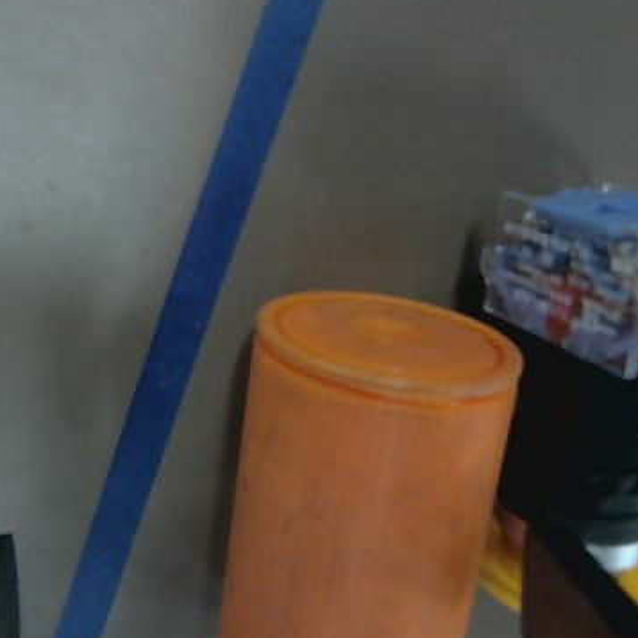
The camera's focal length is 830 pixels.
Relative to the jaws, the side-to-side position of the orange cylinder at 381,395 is 1.6 cm right.
